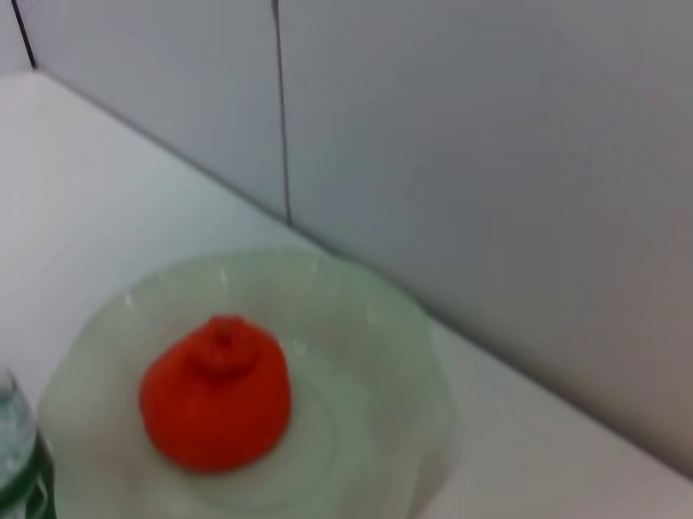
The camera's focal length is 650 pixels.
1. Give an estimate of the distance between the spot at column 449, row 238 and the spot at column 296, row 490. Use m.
Estimated: 0.182 m.
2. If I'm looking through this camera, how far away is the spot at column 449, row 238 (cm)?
Roughly 42.8 cm from the viewpoint.
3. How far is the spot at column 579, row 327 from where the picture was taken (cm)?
The spot at column 579, row 327 sits about 39.2 cm away.
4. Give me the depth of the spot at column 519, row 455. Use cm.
Estimated at 38.8 cm.
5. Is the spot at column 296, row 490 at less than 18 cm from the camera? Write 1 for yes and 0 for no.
0
